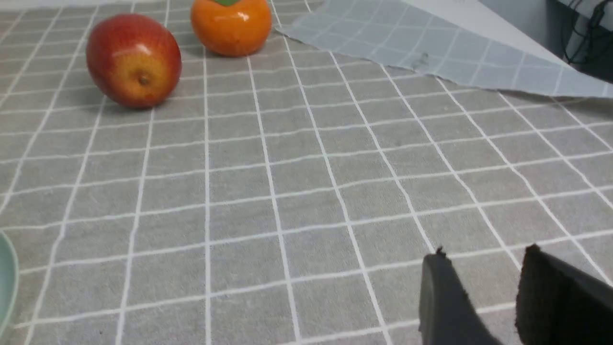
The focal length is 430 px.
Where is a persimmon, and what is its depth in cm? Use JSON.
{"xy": [231, 22], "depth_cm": 45.5}
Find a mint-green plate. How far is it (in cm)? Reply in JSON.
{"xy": [9, 264], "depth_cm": 26.1}
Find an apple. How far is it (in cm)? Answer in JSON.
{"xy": [132, 53], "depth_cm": 36.4}
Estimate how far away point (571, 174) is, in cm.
34.0
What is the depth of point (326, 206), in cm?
31.3
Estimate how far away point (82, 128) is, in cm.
38.9
